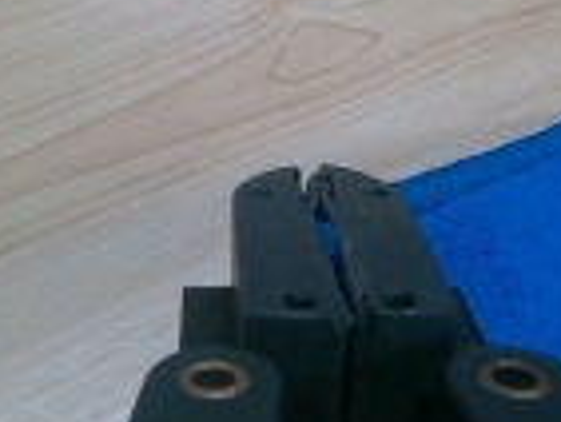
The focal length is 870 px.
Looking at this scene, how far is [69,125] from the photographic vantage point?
0.181 m

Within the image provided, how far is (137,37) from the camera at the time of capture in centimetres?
19.6

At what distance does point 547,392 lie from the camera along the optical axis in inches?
2.87

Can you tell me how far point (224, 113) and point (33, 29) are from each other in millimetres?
47

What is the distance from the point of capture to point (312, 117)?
0.641 feet

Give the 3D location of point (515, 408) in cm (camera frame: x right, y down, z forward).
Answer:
(1.9, 1.6, 7.1)

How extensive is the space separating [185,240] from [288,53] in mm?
56

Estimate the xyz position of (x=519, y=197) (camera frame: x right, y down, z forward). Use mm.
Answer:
(52, -3, 196)

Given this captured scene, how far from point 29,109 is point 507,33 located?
119mm

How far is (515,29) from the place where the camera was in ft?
0.726

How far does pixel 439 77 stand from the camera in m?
0.209

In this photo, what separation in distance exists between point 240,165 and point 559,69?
8.7cm

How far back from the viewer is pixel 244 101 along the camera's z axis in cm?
19.3

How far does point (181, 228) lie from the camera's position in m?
0.175

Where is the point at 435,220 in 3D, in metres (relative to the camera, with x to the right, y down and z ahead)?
(0.033, 0.002, 0.189)

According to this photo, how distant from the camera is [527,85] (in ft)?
0.700
